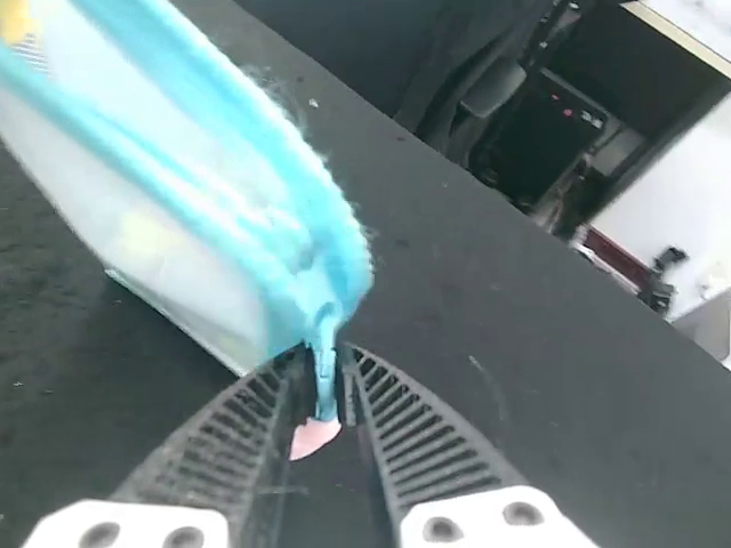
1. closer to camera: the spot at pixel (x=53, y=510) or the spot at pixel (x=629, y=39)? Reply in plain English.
Of the spot at pixel (x=53, y=510) and the spot at pixel (x=629, y=39), nearest the camera position is the spot at pixel (x=53, y=510).
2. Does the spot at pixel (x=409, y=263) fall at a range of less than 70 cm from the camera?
yes
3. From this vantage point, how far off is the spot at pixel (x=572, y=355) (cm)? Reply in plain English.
The depth of the spot at pixel (x=572, y=355) is 35.2 cm.
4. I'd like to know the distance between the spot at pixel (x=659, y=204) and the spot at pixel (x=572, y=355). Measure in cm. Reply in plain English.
Measured in 3D, the distance from the spot at pixel (x=659, y=204) to the spot at pixel (x=572, y=355) is 123.6 cm.
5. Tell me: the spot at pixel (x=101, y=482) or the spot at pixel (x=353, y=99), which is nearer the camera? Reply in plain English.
Between the spot at pixel (x=101, y=482) and the spot at pixel (x=353, y=99), the lens is nearest to the spot at pixel (x=101, y=482).
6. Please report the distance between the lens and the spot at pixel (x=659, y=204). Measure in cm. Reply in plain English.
Seen from the camera, the spot at pixel (x=659, y=204) lies at a depth of 137.8 cm.
